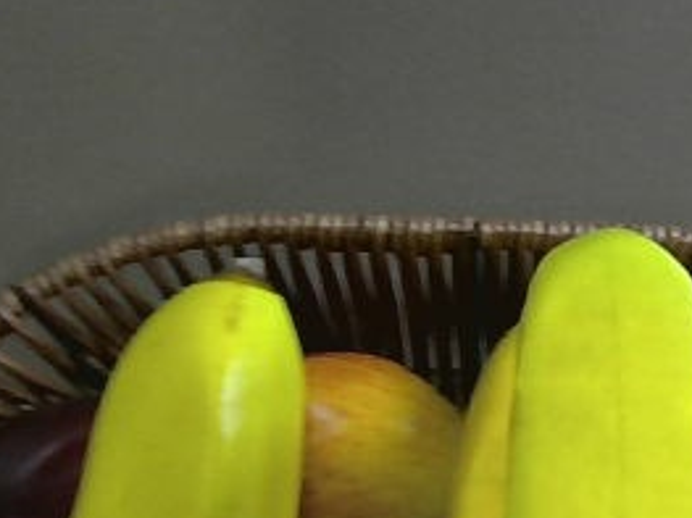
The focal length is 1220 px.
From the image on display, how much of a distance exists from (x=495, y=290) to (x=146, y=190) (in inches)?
4.26

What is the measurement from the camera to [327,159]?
1.115 feet

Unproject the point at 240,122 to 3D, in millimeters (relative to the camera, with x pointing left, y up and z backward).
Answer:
(28, 37, -346)

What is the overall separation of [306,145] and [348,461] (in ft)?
0.349

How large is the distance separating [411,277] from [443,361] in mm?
29

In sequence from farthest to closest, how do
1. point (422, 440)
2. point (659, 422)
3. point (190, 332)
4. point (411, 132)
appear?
point (411, 132)
point (422, 440)
point (190, 332)
point (659, 422)

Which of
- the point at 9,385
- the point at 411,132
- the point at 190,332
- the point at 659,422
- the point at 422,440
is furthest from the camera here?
the point at 411,132

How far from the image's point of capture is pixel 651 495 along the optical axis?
0.124 m

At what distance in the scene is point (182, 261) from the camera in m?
0.299

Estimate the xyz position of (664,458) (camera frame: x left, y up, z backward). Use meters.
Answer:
(-0.034, -0.021, -0.126)

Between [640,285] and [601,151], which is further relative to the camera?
[601,151]

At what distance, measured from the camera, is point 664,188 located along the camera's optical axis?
12.71 inches

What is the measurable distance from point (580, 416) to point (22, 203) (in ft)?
0.821

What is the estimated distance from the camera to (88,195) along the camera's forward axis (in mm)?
350

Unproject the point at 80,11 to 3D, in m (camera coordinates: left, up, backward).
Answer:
(0.072, 0.067, -0.358)

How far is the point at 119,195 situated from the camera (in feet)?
1.143

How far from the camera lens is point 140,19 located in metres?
0.355

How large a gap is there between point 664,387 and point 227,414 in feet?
0.385

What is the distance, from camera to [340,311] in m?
0.306

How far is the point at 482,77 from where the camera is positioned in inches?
13.23

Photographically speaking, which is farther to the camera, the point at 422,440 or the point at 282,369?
the point at 422,440

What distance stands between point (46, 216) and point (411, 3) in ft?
0.380

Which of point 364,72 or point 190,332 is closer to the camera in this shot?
point 190,332
